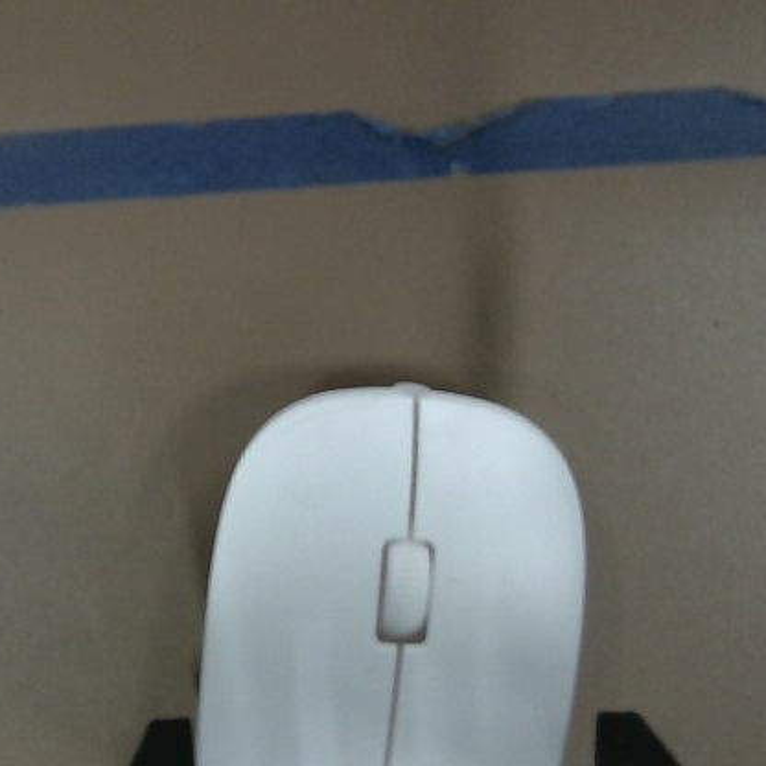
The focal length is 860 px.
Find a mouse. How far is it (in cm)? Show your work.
Position in the image: (394, 599)
Endpoints: (205, 625), (577, 656)
Span in the image = sqrt((577 - 205)**2 + (656 - 625)**2) = 373 px
Actual span ~ 5.7 cm
Distance from the camera = focal length * actual span / span in the image = 860 * 5.7 / 373 = 13.1 cm
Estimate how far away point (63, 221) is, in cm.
12.6
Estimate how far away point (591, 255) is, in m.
0.133
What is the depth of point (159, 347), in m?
0.134
